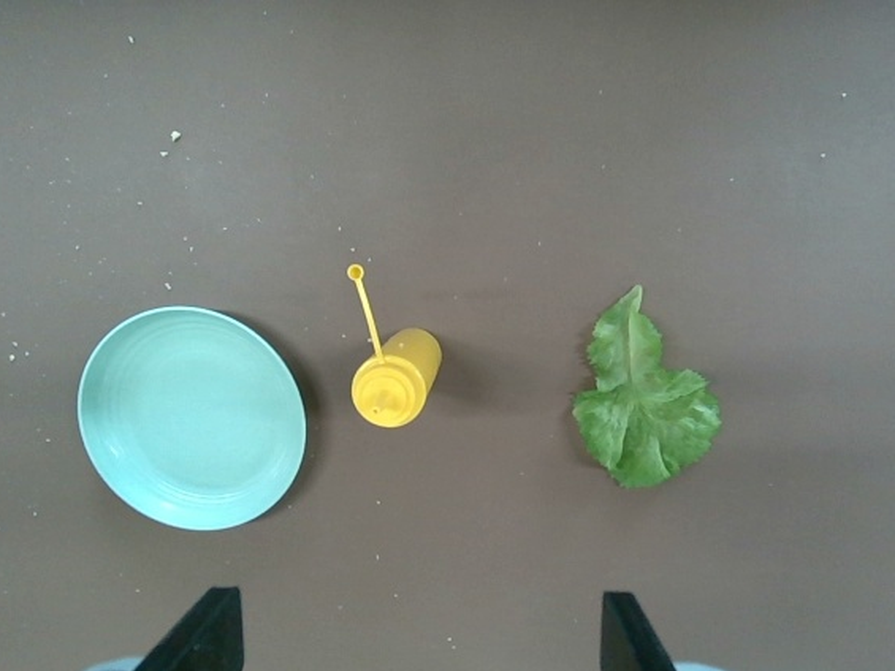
**Question:** Sweeping the yellow squeeze bottle near (392, 386) closer to the leaf: fingers go on which side of the yellow squeeze bottle near (392, 386), left or right, in the camera view?
**Answer:** Left.

**Question:** If the camera photo were rotated 180 degrees, which side of the yellow squeeze bottle near (392, 386) would the leaf appear on: left or right?
**Answer:** Left.

**Question:** Suppose the mint-green plate near (190, 412) gets nudged to the left in the picture; would it end up more centred?
**Answer:** No.

